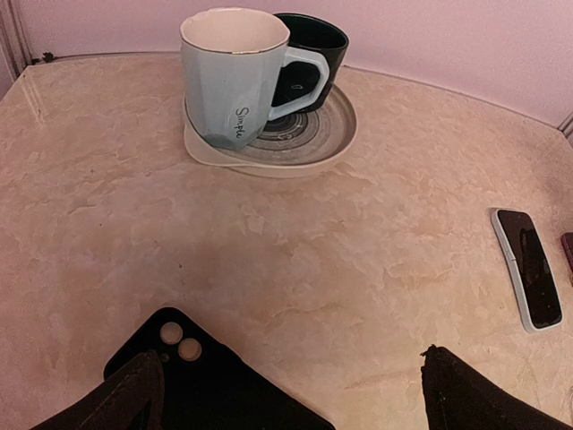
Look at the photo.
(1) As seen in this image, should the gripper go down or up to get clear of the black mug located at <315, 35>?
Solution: down
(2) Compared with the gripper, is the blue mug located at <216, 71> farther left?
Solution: yes
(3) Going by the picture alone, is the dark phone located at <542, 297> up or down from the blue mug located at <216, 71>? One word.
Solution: down
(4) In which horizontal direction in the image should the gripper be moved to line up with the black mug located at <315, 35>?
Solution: right
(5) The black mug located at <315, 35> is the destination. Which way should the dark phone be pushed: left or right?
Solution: left
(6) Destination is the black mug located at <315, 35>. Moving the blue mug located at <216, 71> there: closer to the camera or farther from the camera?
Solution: farther
